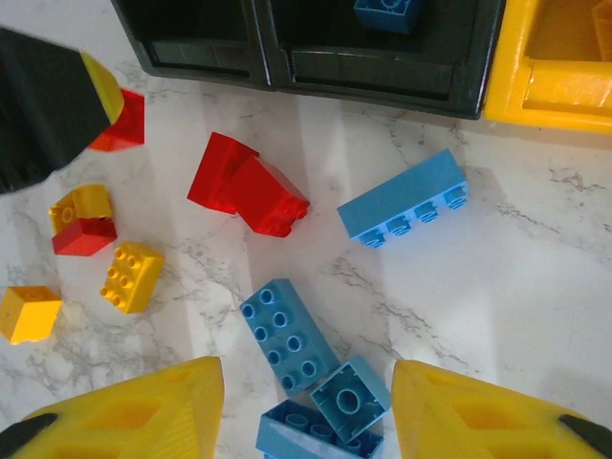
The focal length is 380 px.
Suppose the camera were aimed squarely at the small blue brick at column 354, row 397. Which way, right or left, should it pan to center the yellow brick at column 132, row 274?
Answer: Left
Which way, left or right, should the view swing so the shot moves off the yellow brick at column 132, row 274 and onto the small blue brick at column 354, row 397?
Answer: Right
